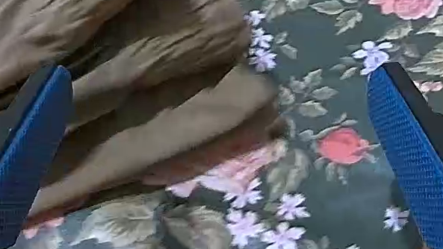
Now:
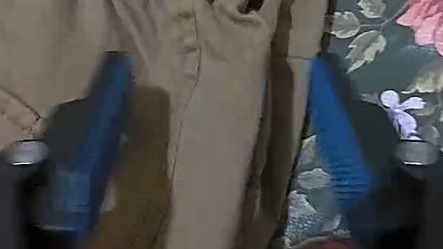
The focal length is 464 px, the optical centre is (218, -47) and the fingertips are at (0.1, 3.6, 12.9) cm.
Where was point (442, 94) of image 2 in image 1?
[404, 39]
